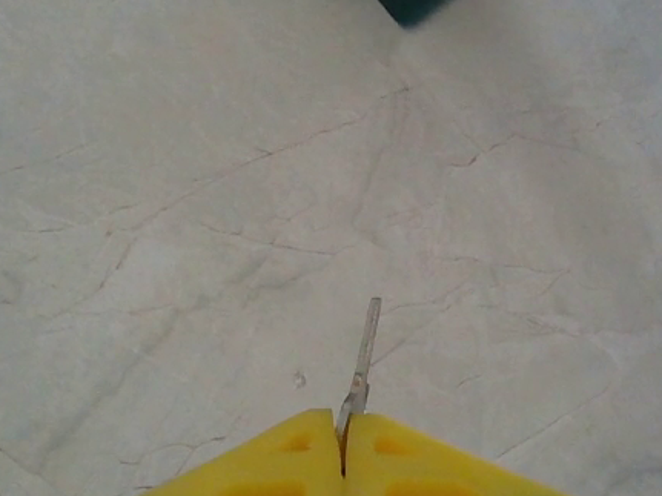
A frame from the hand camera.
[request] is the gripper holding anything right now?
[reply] yes, it looks like it's holding a thin metal piece between its jaws.
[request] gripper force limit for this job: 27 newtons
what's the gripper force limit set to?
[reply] the gripper force limit is 27 newtons.
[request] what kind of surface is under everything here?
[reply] a pale, marble-look surface with thin reddish-brown veins is under everything.
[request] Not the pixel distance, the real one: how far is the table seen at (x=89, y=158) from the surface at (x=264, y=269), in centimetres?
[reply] 7.7 centimetres
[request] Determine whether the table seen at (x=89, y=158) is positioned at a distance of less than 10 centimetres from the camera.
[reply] no
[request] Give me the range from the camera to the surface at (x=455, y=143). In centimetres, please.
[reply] 32.1 centimetres
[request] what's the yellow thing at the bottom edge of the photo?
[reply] the gripper's jaws
